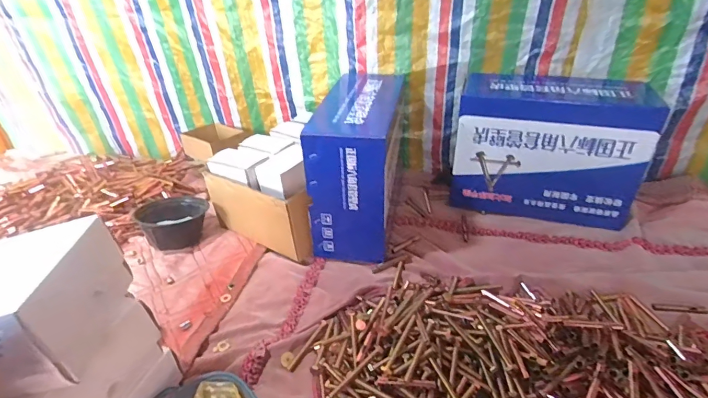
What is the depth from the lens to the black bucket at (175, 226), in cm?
98.7
